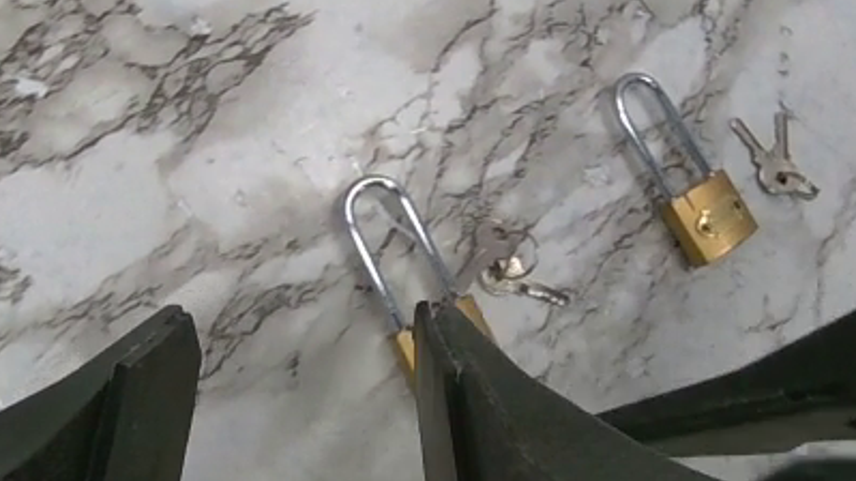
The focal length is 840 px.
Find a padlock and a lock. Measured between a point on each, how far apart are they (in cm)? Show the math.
Padlock: at (711, 222), depth ≈ 29.8 cm
Lock: at (391, 185), depth ≈ 26.9 cm
Offset across the image ≈ 11.6 cm
Depth offset = 29.8 - 26.9 = 2.9 cm
Straight-line distance = √(offset across the image² + depth offset²) = √(11.6² + 2.9²) = 12.0 cm
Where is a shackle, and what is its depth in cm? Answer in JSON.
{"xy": [648, 82], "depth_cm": 31.0}
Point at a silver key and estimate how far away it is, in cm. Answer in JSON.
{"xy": [777, 175], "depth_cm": 32.4}
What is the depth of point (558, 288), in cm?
28.5
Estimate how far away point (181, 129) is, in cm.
25.7
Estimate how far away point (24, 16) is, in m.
0.250
